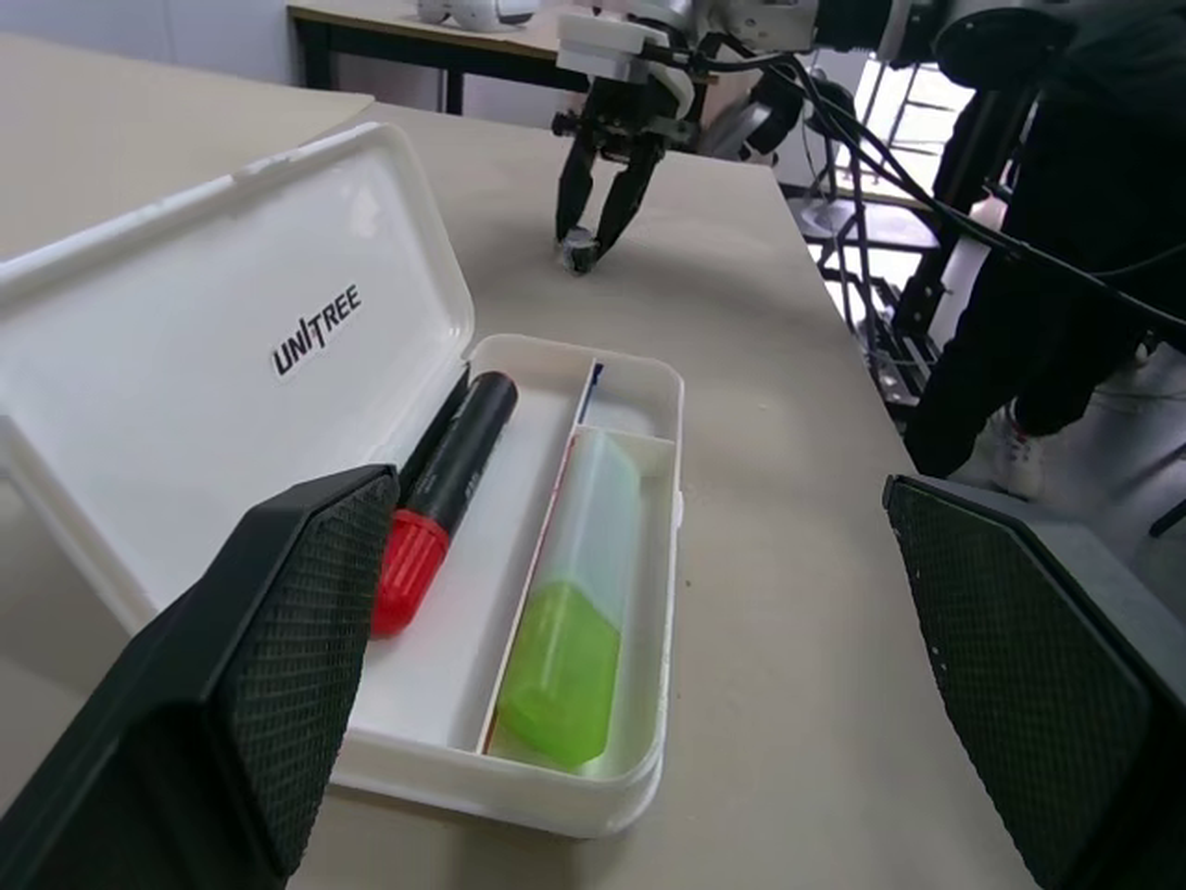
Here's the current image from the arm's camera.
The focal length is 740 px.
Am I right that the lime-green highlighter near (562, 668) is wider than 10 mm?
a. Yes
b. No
a

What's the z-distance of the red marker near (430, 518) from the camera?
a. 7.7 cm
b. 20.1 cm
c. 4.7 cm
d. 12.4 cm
b

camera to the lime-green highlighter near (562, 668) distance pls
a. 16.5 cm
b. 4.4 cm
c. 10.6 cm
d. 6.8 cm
a

